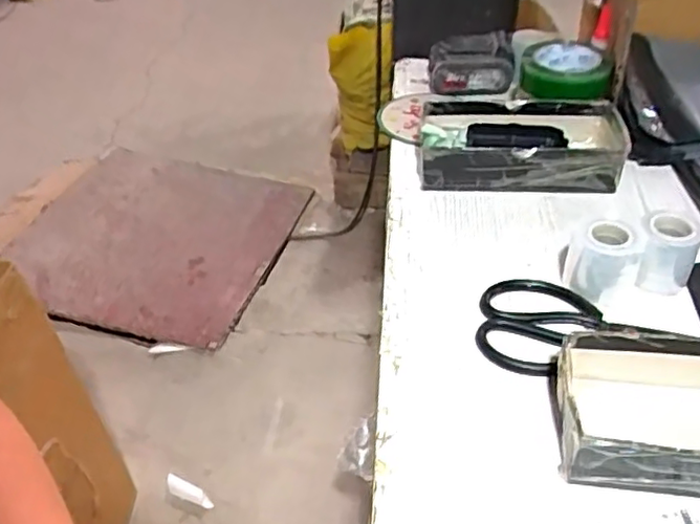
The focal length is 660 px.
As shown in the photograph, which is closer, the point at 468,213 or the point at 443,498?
the point at 443,498

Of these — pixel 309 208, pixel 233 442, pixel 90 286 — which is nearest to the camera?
pixel 233 442

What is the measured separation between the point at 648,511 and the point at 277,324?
4.312 feet

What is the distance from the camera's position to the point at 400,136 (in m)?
0.84

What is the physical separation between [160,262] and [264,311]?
1.138 ft

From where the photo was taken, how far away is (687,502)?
1.507 ft

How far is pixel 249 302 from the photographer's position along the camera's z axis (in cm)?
174.5

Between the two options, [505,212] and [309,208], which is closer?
[505,212]

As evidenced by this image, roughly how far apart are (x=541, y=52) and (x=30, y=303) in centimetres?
82.1

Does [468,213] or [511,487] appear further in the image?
[468,213]

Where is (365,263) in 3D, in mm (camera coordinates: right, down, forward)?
(44, 5, 1905)

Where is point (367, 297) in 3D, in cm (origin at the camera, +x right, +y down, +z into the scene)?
(4.7, 9.6, 180.3)

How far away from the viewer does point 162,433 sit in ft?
4.97

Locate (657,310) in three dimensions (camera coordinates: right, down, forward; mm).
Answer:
(293, 46, 630)

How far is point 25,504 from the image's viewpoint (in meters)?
0.30

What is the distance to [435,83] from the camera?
95.0 centimetres

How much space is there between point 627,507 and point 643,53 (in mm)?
752

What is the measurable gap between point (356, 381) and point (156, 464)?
48.7cm

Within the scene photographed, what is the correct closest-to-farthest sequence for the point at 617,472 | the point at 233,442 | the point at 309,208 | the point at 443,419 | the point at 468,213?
the point at 617,472 → the point at 443,419 → the point at 468,213 → the point at 233,442 → the point at 309,208

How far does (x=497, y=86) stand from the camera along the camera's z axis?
0.91 metres

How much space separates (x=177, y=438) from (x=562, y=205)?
1094 millimetres

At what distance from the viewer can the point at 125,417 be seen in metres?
1.54

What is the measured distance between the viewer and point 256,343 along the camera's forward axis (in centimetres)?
163.8
